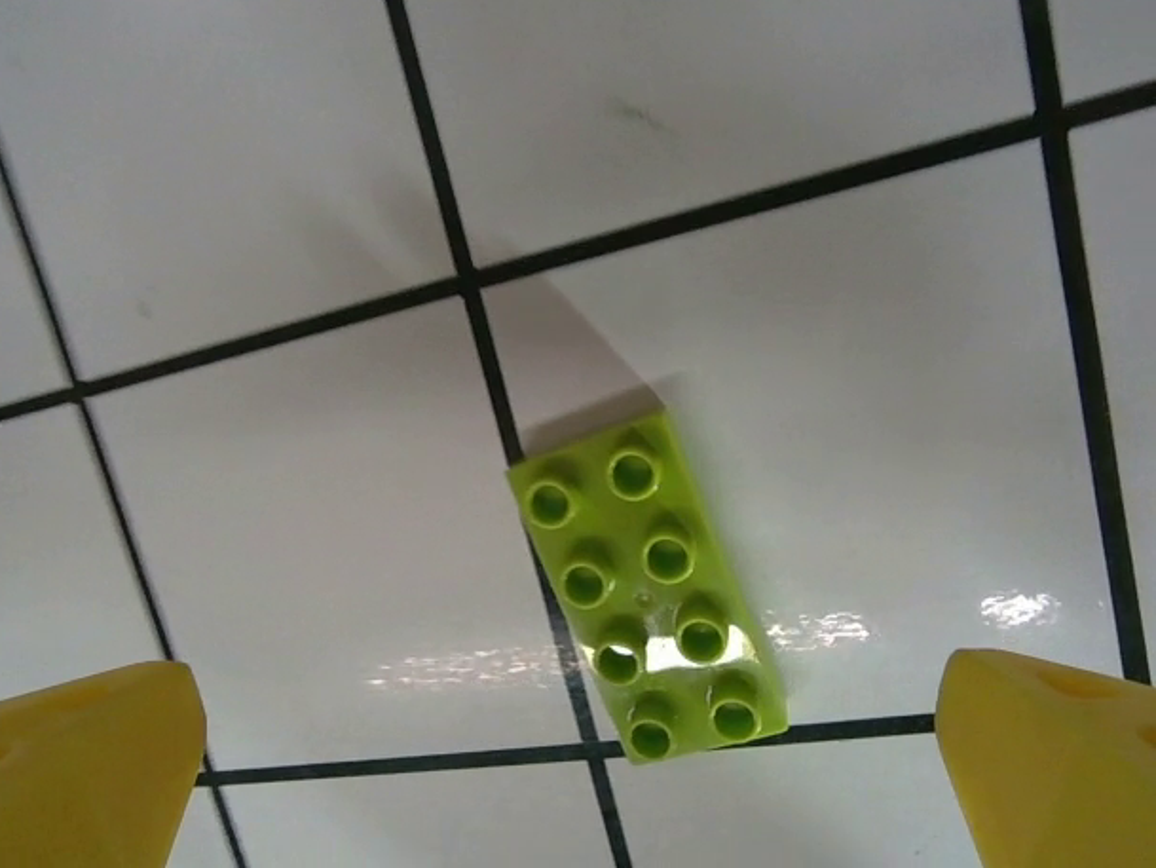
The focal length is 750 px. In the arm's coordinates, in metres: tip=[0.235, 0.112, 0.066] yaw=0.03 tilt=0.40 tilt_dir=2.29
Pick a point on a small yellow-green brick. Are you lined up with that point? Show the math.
Small yellow-green brick: pixel (644, 603)
Where the gripper would land: (628, 570)
Error right in the image: about 0.003 m
Error up in the image: about -0.007 m
Image right, in the arm's axes = (cos(yaw), sin(yaw)) = (cos(0.03), sin(0.03)) = (1.000, 0.030)
Image up, in the arm's axes = (-sin(yaw), cos(yaw)) = (-0.030, 1.000)
Move = error right * image right + error up * image up = 0.003 * (1.000, 0.030) + (-0.007) * (-0.030, 1.000) = (0.003, -0.007) m
Target = tip + move = (0.235, 0.112) + (0.003, -0.007) = (0.238, 0.105) m
Distance to move = sqrt(0.003^2 + (-0.007)^2) = 0.008 m
Lined up (within 0.02 m)? 0.008 < 0.02, so yes
